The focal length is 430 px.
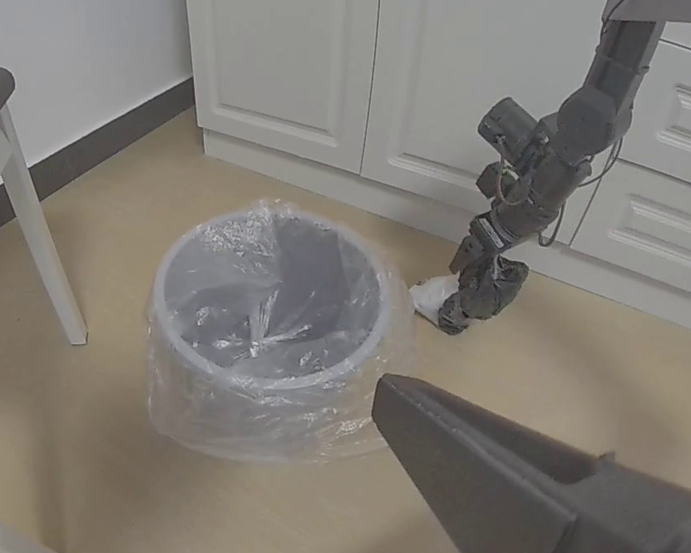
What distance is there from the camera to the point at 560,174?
1.441 ft

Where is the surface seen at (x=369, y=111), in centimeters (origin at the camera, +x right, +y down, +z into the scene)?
(5.4, -28.5, 75.3)

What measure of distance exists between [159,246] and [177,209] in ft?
0.381

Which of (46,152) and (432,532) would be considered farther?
(46,152)

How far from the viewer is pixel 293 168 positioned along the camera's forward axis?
3.011 feet

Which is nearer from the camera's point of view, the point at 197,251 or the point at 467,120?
the point at 197,251

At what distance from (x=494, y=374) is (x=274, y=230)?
416mm

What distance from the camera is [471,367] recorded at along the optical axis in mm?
693

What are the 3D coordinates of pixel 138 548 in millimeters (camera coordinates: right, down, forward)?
(-202, 324, 432)

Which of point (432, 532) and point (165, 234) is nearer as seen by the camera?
point (432, 532)

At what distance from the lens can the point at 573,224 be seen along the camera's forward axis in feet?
2.468

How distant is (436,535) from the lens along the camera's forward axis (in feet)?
1.699

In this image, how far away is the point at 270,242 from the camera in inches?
19.47

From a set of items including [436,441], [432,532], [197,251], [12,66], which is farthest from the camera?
[12,66]

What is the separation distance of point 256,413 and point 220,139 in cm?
76.1

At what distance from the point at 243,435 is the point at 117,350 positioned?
0.341m

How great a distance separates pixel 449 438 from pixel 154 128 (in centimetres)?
120.1

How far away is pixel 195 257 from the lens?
44.2cm

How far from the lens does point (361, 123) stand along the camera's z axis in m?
0.777

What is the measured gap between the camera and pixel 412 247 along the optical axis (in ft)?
2.841

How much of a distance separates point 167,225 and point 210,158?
27.1 centimetres

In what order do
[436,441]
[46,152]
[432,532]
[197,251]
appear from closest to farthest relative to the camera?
[436,441] → [197,251] → [432,532] → [46,152]

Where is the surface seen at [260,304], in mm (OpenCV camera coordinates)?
(-97, 35, 514)
